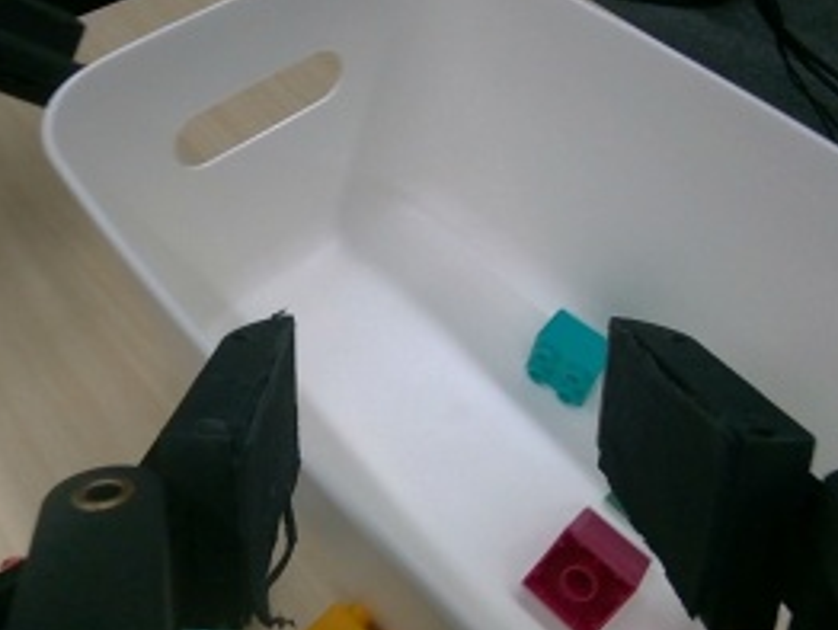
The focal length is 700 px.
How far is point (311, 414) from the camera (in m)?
0.315
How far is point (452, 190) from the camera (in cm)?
35.8
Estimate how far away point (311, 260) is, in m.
0.358
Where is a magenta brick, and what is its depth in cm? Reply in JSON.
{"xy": [583, 574], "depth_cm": 26.0}
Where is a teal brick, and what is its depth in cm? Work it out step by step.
Location: (567, 359)
Edges: (550, 392), (584, 323)
Size in the image = sqrt((584 - 550)^2 + (392 - 323)^2) = 77 px
Real size ≈ 3.5 cm
Depth = focal length * real size / size in the image = 700 * 3.5 / 77 = 31.8 cm
